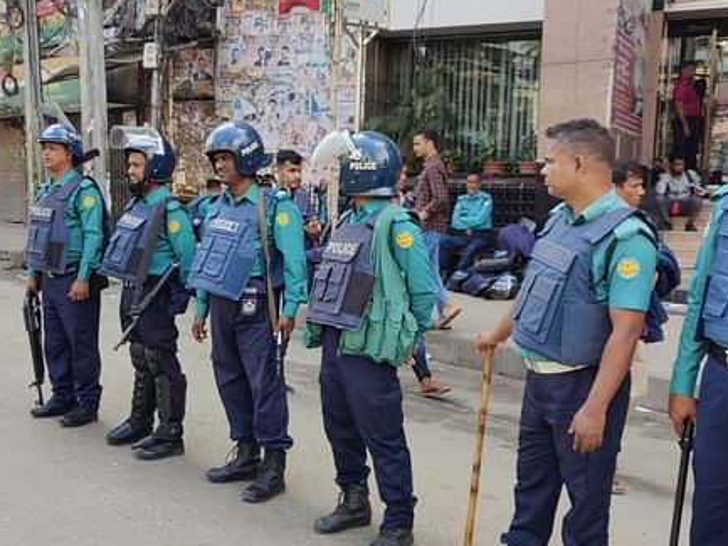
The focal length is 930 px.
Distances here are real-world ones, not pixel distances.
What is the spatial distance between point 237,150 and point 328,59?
1087 centimetres

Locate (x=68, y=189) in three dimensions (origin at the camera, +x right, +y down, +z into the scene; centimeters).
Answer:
(-179, -51, 550)

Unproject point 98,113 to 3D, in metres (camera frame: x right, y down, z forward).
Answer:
(-3.64, -2.19, 12.50)

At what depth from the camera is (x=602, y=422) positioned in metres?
3.09

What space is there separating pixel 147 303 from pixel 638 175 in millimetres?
2670

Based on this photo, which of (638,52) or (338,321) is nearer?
(338,321)

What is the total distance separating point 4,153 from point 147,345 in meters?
19.5

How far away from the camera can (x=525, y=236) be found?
6.13 m

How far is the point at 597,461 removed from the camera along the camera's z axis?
10.5ft

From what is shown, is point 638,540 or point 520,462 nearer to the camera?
point 520,462

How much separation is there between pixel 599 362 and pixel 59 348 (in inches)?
143

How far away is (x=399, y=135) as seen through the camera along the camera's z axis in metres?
15.4

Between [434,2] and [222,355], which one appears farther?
[434,2]

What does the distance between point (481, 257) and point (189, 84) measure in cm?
767

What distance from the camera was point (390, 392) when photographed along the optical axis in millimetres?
3854

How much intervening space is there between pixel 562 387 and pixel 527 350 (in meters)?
0.18

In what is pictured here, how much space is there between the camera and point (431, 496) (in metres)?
4.66

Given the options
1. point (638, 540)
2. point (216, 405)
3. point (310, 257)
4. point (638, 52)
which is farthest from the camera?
point (638, 52)

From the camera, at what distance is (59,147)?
5.47 metres

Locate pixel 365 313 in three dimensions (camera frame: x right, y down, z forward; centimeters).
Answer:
(0, 17, 379)

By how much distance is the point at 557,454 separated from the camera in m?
3.34

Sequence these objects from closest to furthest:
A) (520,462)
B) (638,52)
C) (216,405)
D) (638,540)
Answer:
(520,462), (638,540), (216,405), (638,52)

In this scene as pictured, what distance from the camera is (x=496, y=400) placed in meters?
7.03
